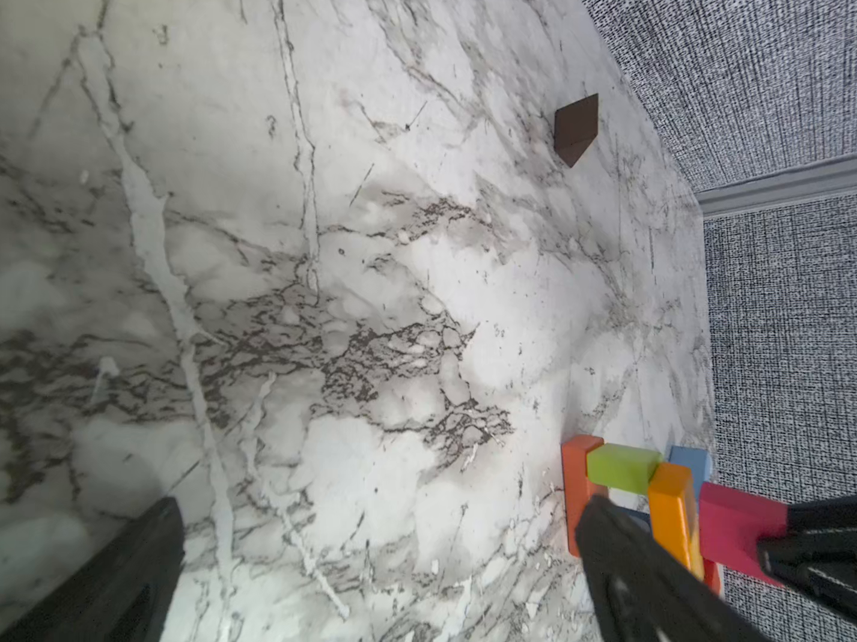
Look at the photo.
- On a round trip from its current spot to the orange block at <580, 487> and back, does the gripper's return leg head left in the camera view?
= yes
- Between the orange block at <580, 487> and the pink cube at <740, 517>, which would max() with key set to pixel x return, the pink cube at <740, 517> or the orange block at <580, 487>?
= the pink cube
